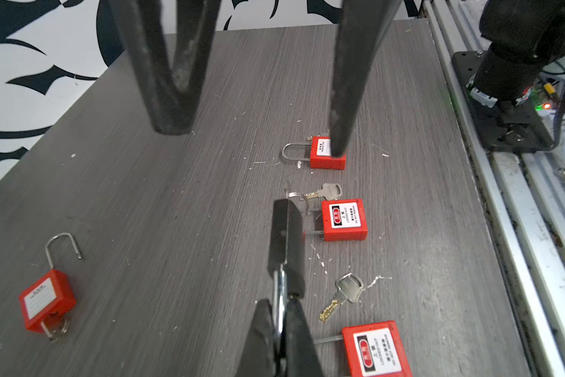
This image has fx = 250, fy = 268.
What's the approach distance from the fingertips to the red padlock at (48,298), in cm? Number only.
12.6
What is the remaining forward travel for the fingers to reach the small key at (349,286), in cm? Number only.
11.6
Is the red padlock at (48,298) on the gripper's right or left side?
left
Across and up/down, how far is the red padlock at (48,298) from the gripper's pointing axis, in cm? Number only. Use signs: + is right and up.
(-24.1, -14.8)
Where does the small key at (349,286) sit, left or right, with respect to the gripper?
right
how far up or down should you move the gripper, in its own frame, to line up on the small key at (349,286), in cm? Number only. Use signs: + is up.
-12.2
